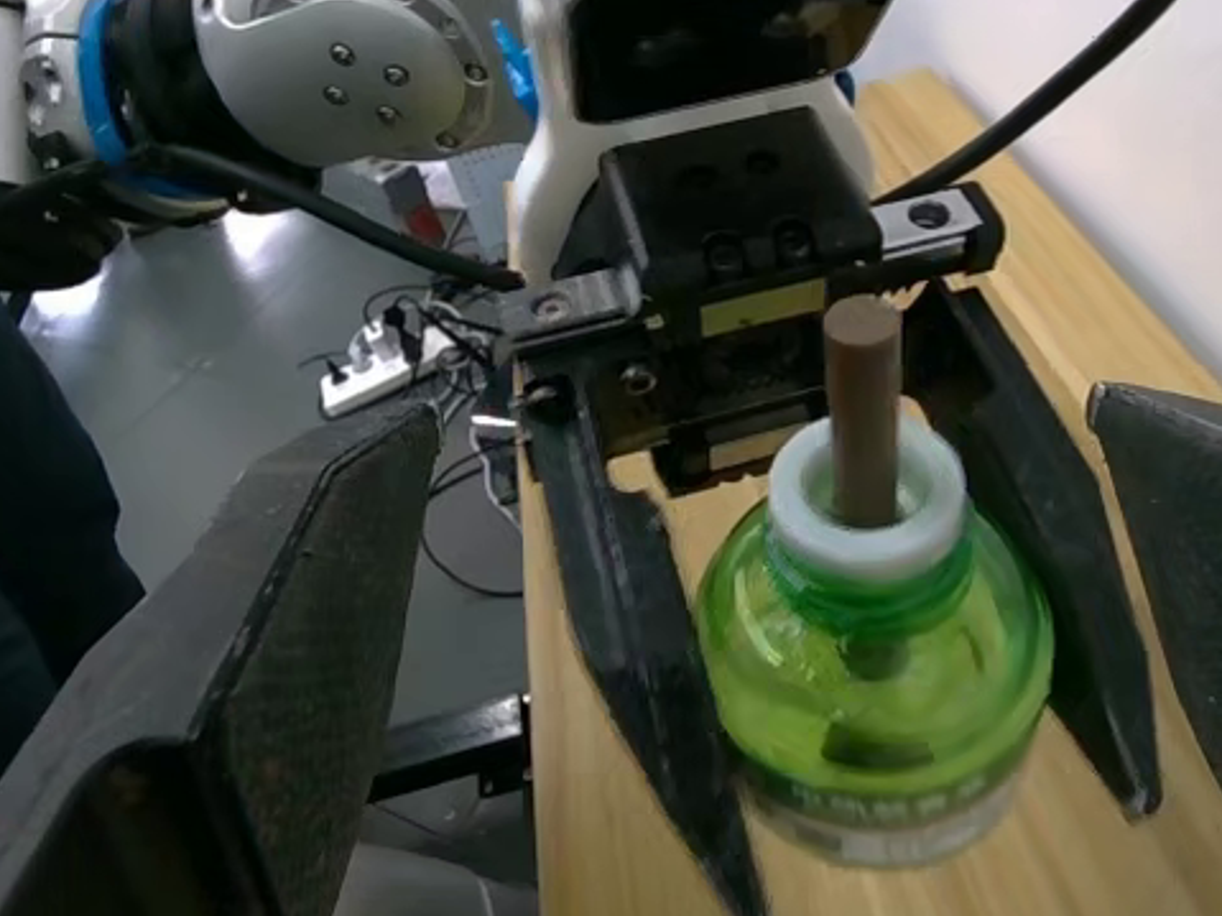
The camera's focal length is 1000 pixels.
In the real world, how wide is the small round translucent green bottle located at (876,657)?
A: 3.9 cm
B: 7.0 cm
A

